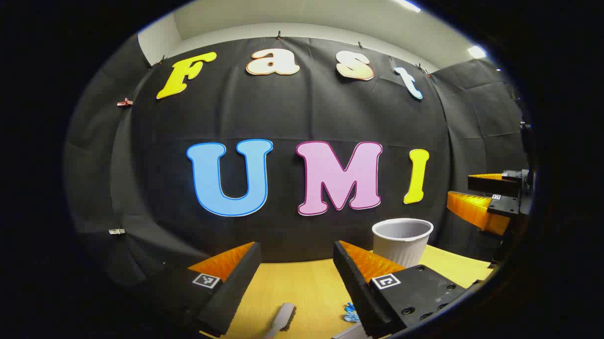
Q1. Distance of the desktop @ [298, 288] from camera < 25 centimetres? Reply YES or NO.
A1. NO

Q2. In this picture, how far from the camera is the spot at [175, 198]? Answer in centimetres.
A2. 44.6 centimetres

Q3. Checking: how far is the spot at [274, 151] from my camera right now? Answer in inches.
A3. 19.6 inches

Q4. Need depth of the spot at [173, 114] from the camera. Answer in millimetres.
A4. 436 millimetres

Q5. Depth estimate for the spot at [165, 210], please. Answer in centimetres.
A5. 43.8 centimetres

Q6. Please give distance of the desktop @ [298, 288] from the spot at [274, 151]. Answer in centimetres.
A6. 56.7 centimetres

